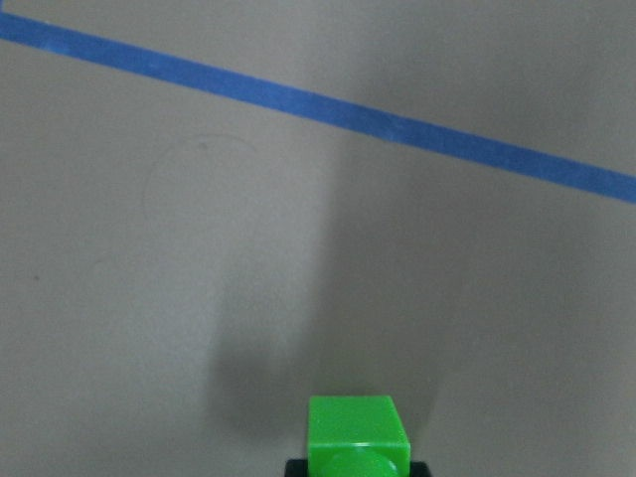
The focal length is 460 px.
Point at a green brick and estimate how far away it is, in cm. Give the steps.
Position in the image: (358, 433)
Opposite edges: (307, 436), (406, 436)
Span in the image = 406 - 307 = 99 px
True span ≈ 3.1 cm
Distance from the camera = focal length · true span / span in the image = 460 · 3.1 / 99 = 14.4 cm
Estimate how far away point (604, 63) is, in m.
0.18
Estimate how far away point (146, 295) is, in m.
0.18
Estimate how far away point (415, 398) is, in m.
0.18
